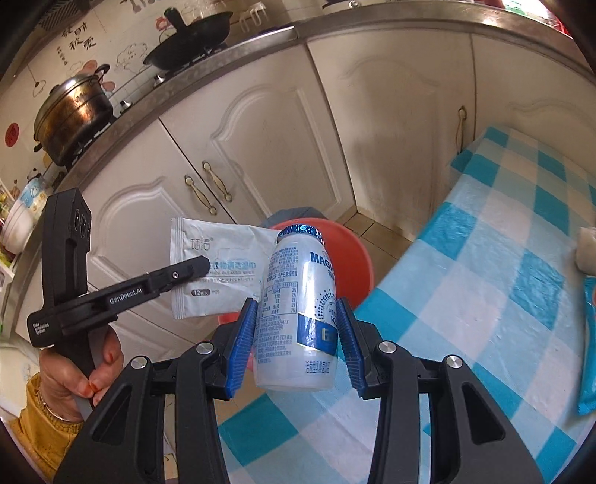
Estimate depth: the white drink bottle at <298, 313>. In centimeters, please. No need to be exact. Answer in JSON.
=> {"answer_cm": 10}
Can you estimate how far the checked tablecloth at <484, 298> is from the spot at <431, 86>, in centimeters? No need to be exact. Answer in JSON.
=> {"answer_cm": 40}
Distance from camera: which is greater, the checked tablecloth at <484, 298> or the spot at <431, 86>? Answer in JSON.
=> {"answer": "spot at <431, 86>"}
how far away is the spot at <342, 314> from the camera in this shot
In centimeters, please. No need to be exact. Answer in JSON.
=> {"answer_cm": 10}
If I'm looking through this camera, how far away is the spot at <329, 121>, in centimeters? No need to be exact. Answer in JSON.
=> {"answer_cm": 62}
Between the spot at <329, 121> and the spot at <290, 349>, how far is it, in centimeters? No need to be exact. Answer in JSON.
=> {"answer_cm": 68}
how far is the spot at <373, 248> from the white drink bottle at <298, 313> in real life
In centimeters, please. No need to be exact. Answer in JSON.
=> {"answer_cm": 81}
